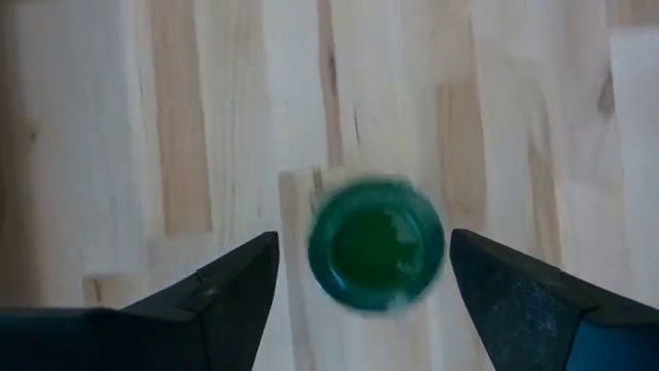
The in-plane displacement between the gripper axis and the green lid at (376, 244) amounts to 0.4 cm right and 0.4 cm up.
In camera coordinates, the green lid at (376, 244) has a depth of 10.3 cm.
